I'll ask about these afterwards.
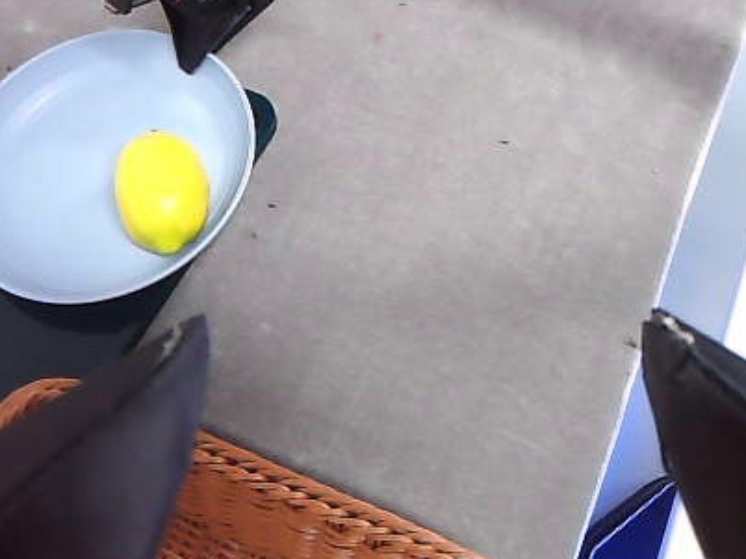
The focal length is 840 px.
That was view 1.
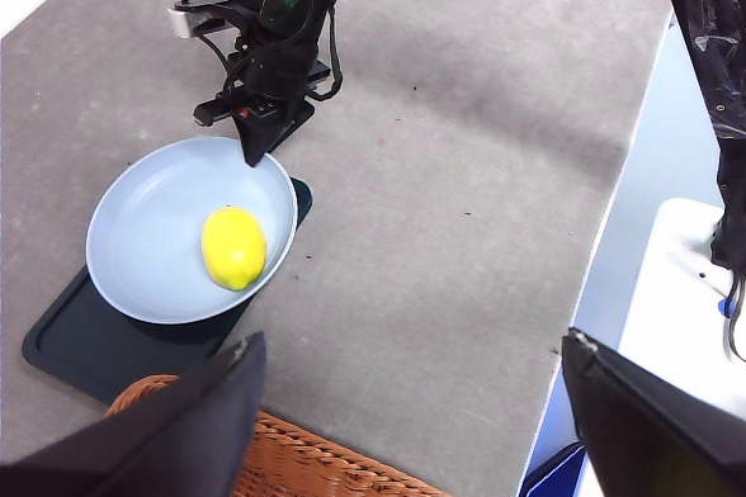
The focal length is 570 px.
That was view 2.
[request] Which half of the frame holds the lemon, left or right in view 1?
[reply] left
